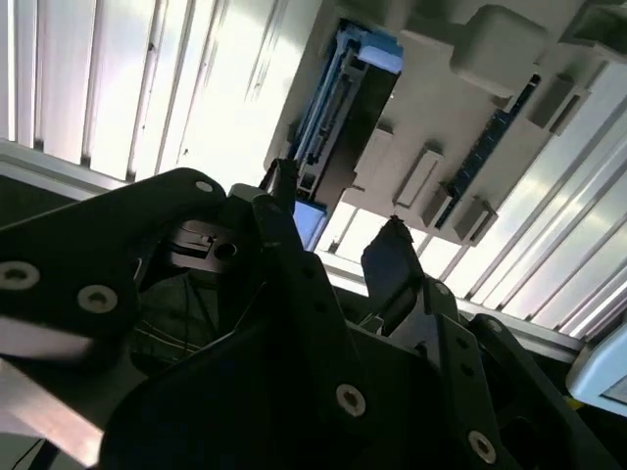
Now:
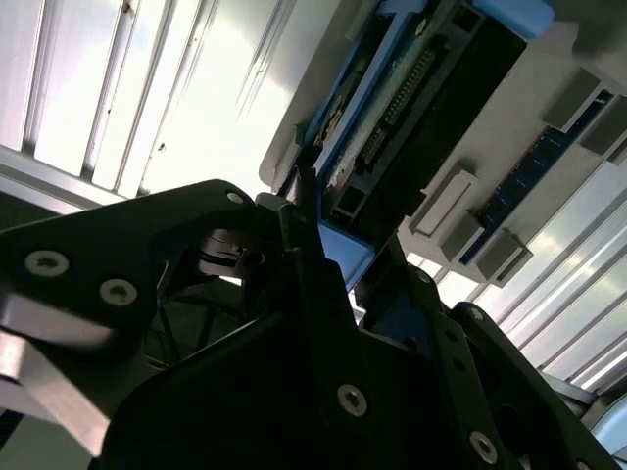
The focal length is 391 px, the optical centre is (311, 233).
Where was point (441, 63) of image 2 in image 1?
[346, 89]
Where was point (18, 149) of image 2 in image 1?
[77, 163]
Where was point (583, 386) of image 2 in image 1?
[571, 334]
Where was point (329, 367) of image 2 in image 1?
on the gripper
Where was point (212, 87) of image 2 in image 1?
[220, 101]
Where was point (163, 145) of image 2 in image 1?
[186, 150]
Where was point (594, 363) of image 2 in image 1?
[577, 312]
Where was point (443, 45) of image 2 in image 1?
[348, 79]
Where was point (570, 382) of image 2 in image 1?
[559, 330]
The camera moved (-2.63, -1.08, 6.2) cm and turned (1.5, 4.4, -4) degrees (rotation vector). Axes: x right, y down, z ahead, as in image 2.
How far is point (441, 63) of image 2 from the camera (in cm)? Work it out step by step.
In image 1: (346, 89)
Lens distortion: small
Corrected for the turn = (346, 89) rotated by (-1.5, -4.4, 4) degrees = (325, 103)
Disparity in x = 325 − 441 = -116 px
Pixels from centre = 325 − 311 = 14 px
Depth = (focal length × move right − pixels from centre × move ahead) / disparity = (391 × (-2.63) − 14 × 6.2) / (-116) = (-1028.33 − 86.8) / (-116) = -1115.13 / (-116) = 9.6 cm
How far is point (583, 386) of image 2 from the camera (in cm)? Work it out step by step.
In image 1: (571, 334)
Lens distortion: small
Corrected for the turn = (571, 334) rotated by (-1.5, -4.4, 4) degrees = (524, 356)
Disparity in x = 524 − 583 = -59 px
Pixels from centre = 524 − 311 = 213 px
Depth = (focal length × move right − pixels from centre × move ahead) / disparity = (391 × (-2.63) − 213 × 6.2) / (-59) = (-1028.33 − 1320.6) / (-59) = -2348.93 / (-59) = 39.8 cm
